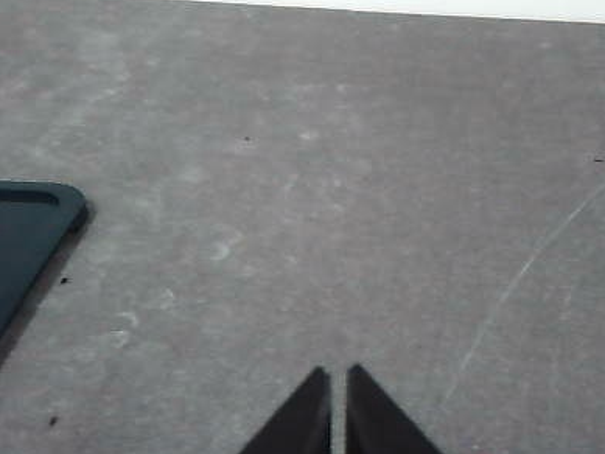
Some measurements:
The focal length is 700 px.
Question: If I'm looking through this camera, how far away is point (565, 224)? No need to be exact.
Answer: approximately 15 in

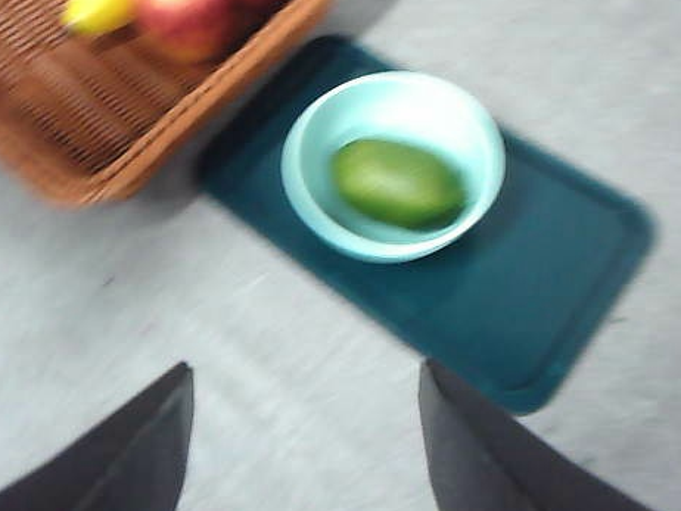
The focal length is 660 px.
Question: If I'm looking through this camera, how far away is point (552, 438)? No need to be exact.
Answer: approximately 15 in

